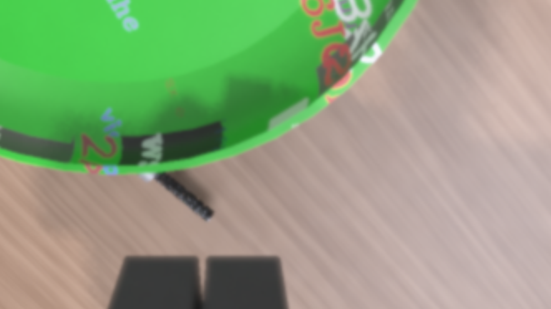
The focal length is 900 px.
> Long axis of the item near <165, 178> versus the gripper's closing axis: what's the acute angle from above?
41°
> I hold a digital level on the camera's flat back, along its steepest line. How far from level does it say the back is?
37°
